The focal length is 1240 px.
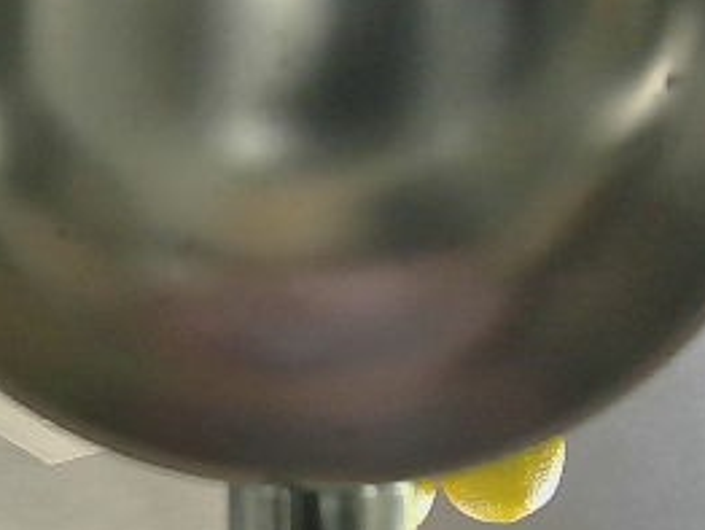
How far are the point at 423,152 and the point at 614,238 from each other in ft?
0.057

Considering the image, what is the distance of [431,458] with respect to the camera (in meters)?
0.101

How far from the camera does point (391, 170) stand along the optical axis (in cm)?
9.9

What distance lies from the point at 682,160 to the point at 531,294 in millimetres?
16

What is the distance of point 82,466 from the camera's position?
682 millimetres

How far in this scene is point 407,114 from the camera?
0.324ft

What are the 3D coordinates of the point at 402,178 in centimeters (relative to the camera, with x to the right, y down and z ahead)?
(0.4, -0.7, 9.9)

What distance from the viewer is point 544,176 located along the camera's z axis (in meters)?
0.102

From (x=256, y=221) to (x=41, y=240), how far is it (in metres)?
0.017

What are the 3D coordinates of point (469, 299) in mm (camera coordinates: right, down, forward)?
(9, 3, 101)

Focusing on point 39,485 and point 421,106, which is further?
point 39,485

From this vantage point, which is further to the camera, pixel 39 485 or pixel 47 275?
pixel 39 485

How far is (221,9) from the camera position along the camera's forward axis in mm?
92

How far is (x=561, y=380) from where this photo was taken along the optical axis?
104 millimetres

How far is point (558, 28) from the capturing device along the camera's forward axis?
0.100 m

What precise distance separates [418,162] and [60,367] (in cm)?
3.3

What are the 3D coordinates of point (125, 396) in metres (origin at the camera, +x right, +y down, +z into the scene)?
(-0.018, 0.011, 0.100)

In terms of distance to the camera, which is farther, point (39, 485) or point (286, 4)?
point (39, 485)

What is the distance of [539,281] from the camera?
0.103 metres

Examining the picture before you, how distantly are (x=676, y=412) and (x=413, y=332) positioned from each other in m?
0.652
